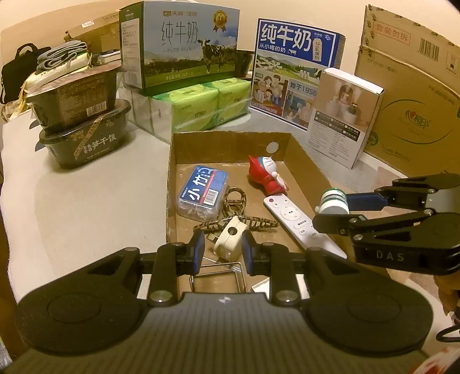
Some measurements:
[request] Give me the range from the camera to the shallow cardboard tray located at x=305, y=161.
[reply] Looks like 32.8 cm.
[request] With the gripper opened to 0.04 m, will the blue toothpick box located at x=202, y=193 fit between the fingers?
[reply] No
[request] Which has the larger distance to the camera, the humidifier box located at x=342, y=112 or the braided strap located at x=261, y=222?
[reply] That's the humidifier box.
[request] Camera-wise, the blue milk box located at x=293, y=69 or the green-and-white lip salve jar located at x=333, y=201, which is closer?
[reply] The green-and-white lip salve jar.
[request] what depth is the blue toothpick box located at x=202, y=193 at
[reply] Somewhere near 27.6 cm.
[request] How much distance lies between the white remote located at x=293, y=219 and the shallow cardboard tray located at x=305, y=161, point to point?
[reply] Around 10.5 cm.
